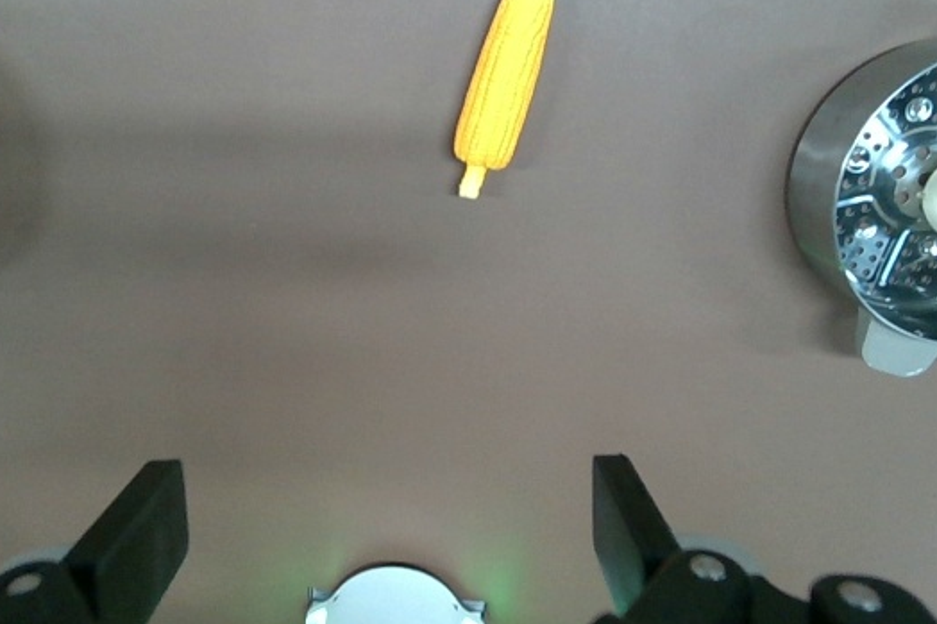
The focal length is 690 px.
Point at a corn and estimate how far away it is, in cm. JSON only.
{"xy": [501, 86], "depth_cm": 54.2}
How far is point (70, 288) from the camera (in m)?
0.648
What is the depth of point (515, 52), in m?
0.534
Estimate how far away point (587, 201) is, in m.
0.608
